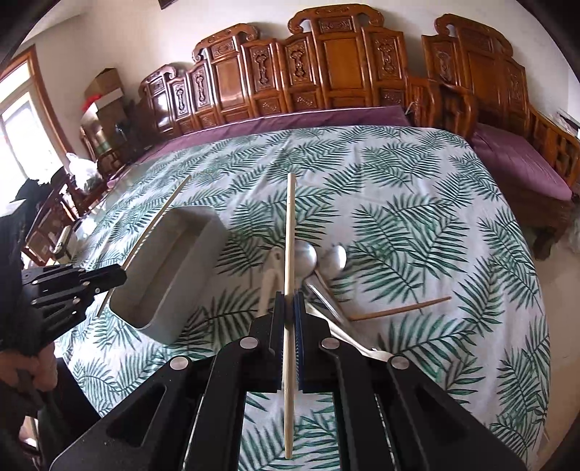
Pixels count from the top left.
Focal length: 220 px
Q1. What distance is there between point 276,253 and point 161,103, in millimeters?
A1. 1869 millimeters

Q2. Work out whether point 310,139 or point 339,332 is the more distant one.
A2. point 310,139

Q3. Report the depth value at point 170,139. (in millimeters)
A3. 1517 millimeters

